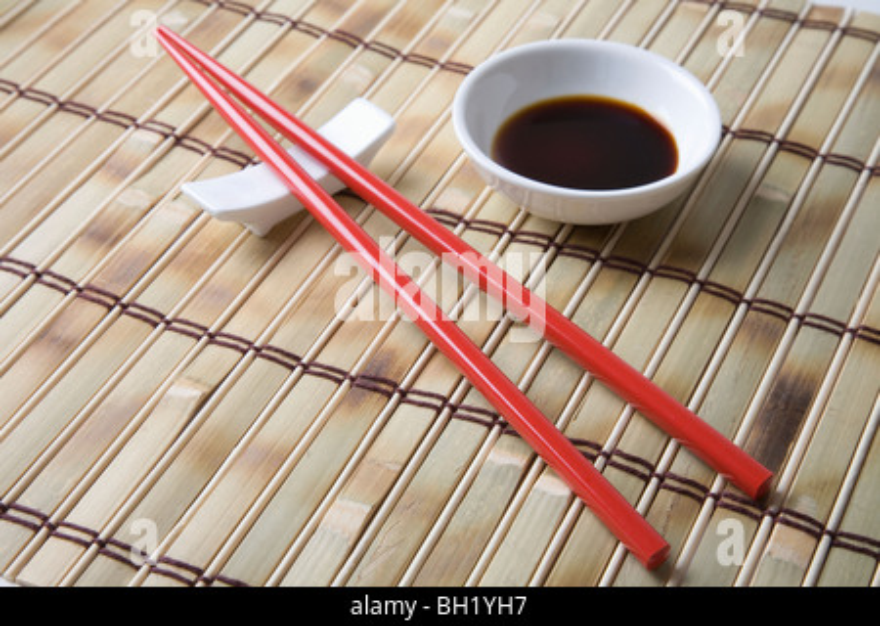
Please tell me the depth of the red chopstick located at [499, 286] as seen from the camera.
A: 436 mm
B: 198 mm
Answer: A
Please tell me the depth of the white ceramic chopstick rest located at [270, 192] as seen from the camera.
A: 462 mm
B: 744 mm
C: 1200 mm
Answer: A
Please tell me the depth of the surface at [171, 81] as seen from the camera.
A: 1008 mm
B: 267 mm
C: 518 mm
Answer: C
Please tell me the depth of the white ceramic bowl located at [591, 79] as seen from the camera.
A: 237 mm
B: 480 mm
C: 117 mm
Answer: B
